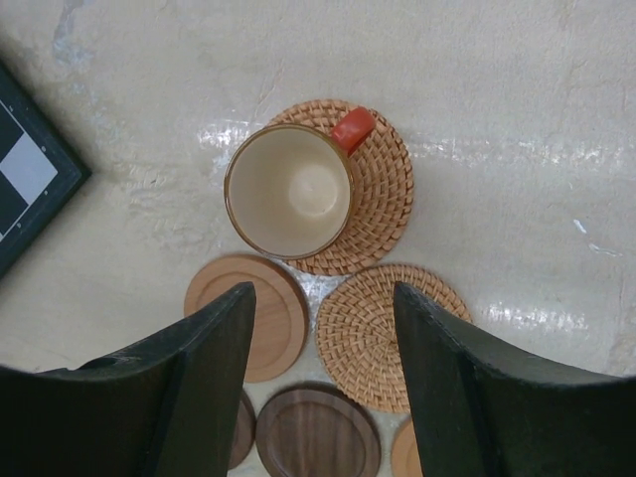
1. How much farther away does the spot at pixel x=199, y=126 sit than the spot at pixel x=252, y=148?
Around 7.0 centimetres.
2. Give me the depth of the spot at pixel x=187, y=166.
Around 26.2 centimetres.
3. What's the distance to the spot at pixel x=168, y=300 from the camera position?
Around 28.3 centimetres.
4. Work out how far the spot at pixel x=190, y=38 is from the camera's viewpoint.
Around 24.7 centimetres.
5. Find the distance between the spot at pixel x=223, y=233 and the camera.
Around 26.4 centimetres.
6. Please tell me the depth of the spot at pixel x=94, y=142 as seen from the camera.
Around 27.5 centimetres.
